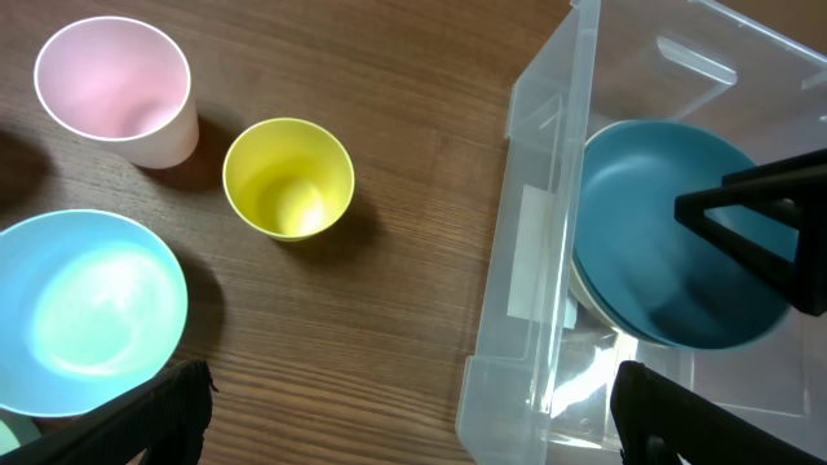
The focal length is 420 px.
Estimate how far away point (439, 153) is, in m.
0.378
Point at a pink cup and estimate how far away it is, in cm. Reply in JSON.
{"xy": [115, 88], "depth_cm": 28.4}
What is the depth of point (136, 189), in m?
0.303
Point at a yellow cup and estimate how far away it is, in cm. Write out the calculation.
Pixel: (288, 178)
Opposite edges: (243, 132), (334, 224)
Size in pixels = sqrt((334 - 243)^2 + (224 - 132)^2) = 129 px
Real size: about 9.2 cm
Depth = focal length * real size / size in pixels = 420 * 9.2 / 129 = 30.0 cm
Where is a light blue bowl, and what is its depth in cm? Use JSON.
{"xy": [83, 310], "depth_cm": 27.9}
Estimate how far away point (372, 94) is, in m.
0.369
